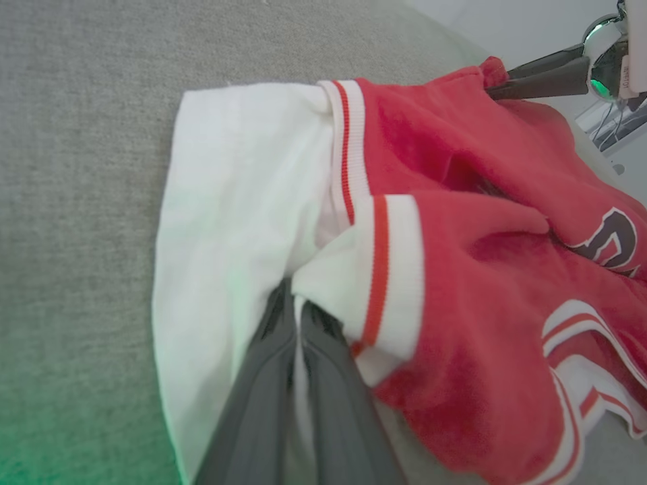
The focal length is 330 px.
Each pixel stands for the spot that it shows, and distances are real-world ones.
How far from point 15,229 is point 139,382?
4.4cm

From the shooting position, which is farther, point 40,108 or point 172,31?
point 172,31

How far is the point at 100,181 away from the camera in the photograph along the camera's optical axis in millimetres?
79

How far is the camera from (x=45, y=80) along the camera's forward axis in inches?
3.25

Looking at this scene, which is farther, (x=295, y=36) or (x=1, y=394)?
(x=295, y=36)

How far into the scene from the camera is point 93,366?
0.220 feet

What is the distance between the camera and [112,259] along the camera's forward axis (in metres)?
0.075

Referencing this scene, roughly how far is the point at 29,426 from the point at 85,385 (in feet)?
0.037

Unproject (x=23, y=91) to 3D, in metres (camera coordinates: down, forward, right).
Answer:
(-0.040, 0.079, -0.079)

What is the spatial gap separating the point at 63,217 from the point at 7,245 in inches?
0.48

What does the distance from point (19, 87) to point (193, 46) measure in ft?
0.182

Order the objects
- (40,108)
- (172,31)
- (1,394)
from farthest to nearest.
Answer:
(172,31) → (40,108) → (1,394)

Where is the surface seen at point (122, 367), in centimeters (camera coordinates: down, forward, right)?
(2.7, 7.0, -4.4)

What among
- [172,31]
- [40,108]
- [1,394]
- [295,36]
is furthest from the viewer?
[295,36]

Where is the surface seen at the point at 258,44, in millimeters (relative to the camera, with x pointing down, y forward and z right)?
(-81, 132, -27)

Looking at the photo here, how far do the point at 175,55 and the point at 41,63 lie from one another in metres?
0.039

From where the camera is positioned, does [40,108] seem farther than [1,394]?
Yes

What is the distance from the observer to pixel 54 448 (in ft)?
0.196

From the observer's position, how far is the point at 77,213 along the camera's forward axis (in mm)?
74

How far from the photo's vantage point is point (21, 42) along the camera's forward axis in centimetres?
8.4

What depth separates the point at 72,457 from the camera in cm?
6.1

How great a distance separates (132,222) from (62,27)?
0.232ft

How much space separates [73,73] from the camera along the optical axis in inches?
3.43
